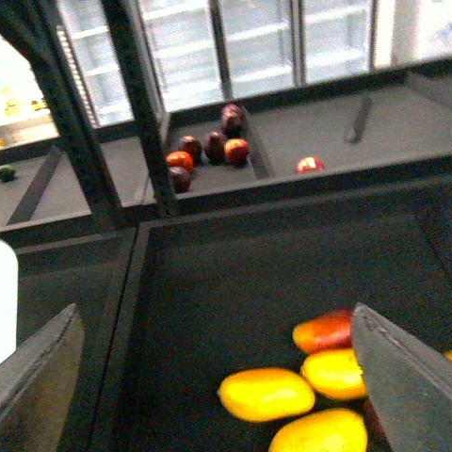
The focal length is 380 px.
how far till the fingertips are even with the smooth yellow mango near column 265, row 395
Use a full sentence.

The forward offset of the smooth yellow mango near column 265, row 395 from the gripper's fingertips along the gripper's pointing direction is 234 millimetres.

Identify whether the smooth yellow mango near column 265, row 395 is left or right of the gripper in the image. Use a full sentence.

From the hand's current position, the smooth yellow mango near column 265, row 395 is to the right.

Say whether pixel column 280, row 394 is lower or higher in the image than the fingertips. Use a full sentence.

Pixel column 280, row 394 is lower in the image.

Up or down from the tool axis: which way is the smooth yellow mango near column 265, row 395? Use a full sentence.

For pointing at the smooth yellow mango near column 265, row 395, the required vertical shift in the tool frame is down.

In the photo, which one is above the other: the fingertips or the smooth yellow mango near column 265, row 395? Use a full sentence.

In the photo, the fingertips are above the smooth yellow mango near column 265, row 395.

